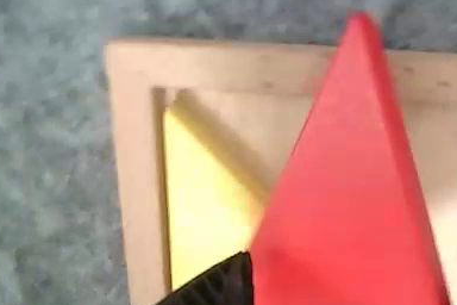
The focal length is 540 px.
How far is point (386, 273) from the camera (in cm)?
11.4
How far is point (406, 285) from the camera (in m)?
0.114
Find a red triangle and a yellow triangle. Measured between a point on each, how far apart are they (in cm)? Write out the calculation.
Red triangle: at (345, 262), depth: about 11.5 cm
Yellow triangle: at (216, 205), depth: about 12.9 cm
Gap in the image plane: about 3.2 cm
Depth gap = 12.9 - 11.5 = 1.4 cm
Total distance = sqrt(gap in the image plane^2 + depth gap^2) = sqrt(3.2^2 + 1.4^2) = 3.5 cm
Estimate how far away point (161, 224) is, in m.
0.135
